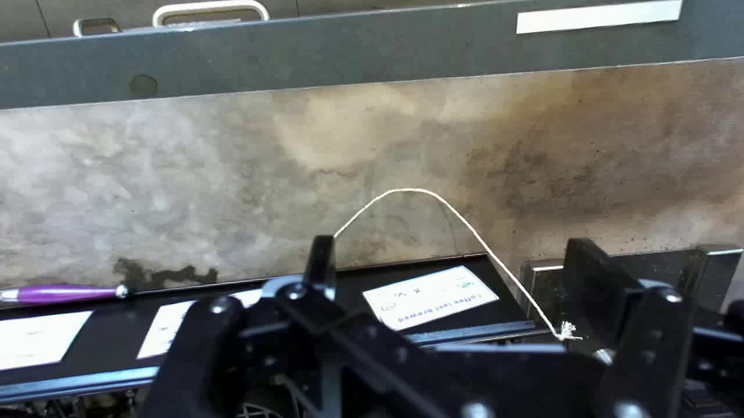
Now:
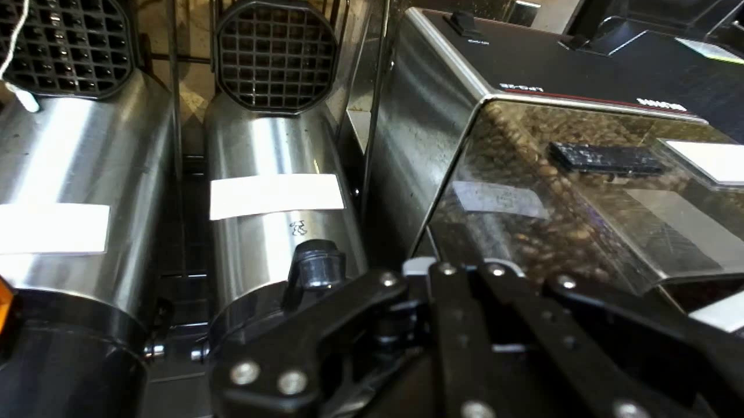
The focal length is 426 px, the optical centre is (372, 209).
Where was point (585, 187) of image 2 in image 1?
out of view
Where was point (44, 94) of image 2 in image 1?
out of view
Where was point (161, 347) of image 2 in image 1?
out of view
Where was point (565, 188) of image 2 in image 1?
out of view
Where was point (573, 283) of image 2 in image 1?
on the gripper
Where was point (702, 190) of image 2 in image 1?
out of view
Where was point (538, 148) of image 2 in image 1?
out of view
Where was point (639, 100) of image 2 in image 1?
out of view
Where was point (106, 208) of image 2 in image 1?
out of view
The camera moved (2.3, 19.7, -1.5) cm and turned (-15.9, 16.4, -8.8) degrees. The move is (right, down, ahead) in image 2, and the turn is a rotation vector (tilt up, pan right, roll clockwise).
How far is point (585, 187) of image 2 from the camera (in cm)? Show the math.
In image 1: out of view, so can't triangulate
Depth ≈ 19.8 cm
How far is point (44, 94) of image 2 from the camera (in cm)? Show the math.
In image 1: out of view, so can't triangulate
Depth ≈ 34.9 cm
